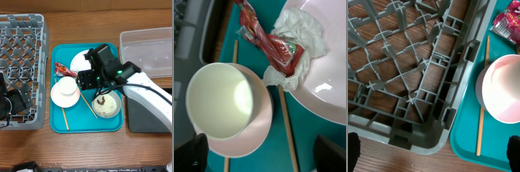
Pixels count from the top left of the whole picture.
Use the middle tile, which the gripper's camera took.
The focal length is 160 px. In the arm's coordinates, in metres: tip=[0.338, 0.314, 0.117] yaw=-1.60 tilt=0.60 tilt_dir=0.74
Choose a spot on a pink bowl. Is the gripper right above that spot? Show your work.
Pink bowl: at (257, 133)
Going straight down, the gripper lands at: (299, 111)
Offset right in the picture ≈ -0.051 m
Offset up in the picture ≈ -0.032 m
Picture right, in the arm's axes = (cos(yaw), sin(yaw)) = (cos(-1.60), sin(-1.60)) = (-0.029, -1.000)
Picture up, in the arm's axes = (-sin(yaw), cos(yaw)) = (1.000, -0.029)
Move = offset right × picture right + offset up × picture up = -0.051 × (-0.029, -1.000) + (-0.032) × (1.000, -0.029) = (-0.031, 0.052) m
Goal = tip + move = (0.338, 0.314) + (-0.031, 0.052) = (0.307, 0.366) m
Distance to move = √((-0.031)² + 0.052²) = 0.061 m
Lined up (within 0.02 m)? 0.061 ≥ 0.02, so no
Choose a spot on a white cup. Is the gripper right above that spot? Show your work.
White cup: at (219, 100)
Going straight down, the gripper lands at: (299, 111)
Offset right in the picture ≈ -0.096 m
Offset up in the picture ≈ 0.013 m
Picture right, in the arm's axes = (cos(yaw), sin(yaw)) = (cos(-1.60), sin(-1.60)) = (-0.029, -1.000)
Picture up, in the arm's axes = (-sin(yaw), cos(yaw)) = (1.000, -0.029)
Move = offset right × picture right + offset up × picture up = -0.096 × (-0.029, -1.000) + 0.013 × (1.000, -0.029) = (0.016, 0.096) m
Goal = tip + move = (0.338, 0.314) + (0.016, 0.096) = (0.354, 0.410) m
Distance to move = √(0.016² + 0.096²) = 0.097 m
Lined up (within 0.02 m)? 0.097 ≥ 0.02, so no
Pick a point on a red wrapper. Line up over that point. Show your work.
Red wrapper: at (268, 40)
Going straight down, the gripper lands at: (299, 111)
Offset right in the picture ≈ -0.026 m
Offset up in the picture ≈ 0.083 m
Picture right, in the arm's axes = (cos(yaw), sin(yaw)) = (cos(-1.60), sin(-1.60)) = (-0.029, -1.000)
Picture up, in the arm's axes = (-sin(yaw), cos(yaw)) = (1.000, -0.029)
Move = offset right × picture right + offset up × picture up = -0.026 × (-0.029, -1.000) + 0.083 × (1.000, -0.029) = (0.084, 0.024) m
Goal = tip + move = (0.338, 0.314) + (0.084, 0.024) = (0.422, 0.338) m
Distance to move = √(0.084² + 0.024²) = 0.087 m
Lined up already (within 0.02 m)? 0.087 ≥ 0.02, so no
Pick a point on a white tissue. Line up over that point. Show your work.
White tissue: at (302, 28)
Going straight down, the gripper lands at: (299, 111)
Offset right in the picture ≈ 0.008 m
Offset up in the picture ≈ 0.097 m
Picture right, in the arm's axes = (cos(yaw), sin(yaw)) = (cos(-1.60), sin(-1.60)) = (-0.029, -1.000)
Picture up, in the arm's axes = (-sin(yaw), cos(yaw)) = (1.000, -0.029)
Move = offset right × picture right + offset up × picture up = 0.008 × (-0.029, -1.000) + 0.097 × (1.000, -0.029) = (0.097, -0.011) m
Goal = tip + move = (0.338, 0.314) + (0.097, -0.011) = (0.435, 0.303) m
Distance to move = √(0.097² + (-0.011)²) = 0.098 m
Lined up already (within 0.02 m)? 0.098 ≥ 0.02, so no
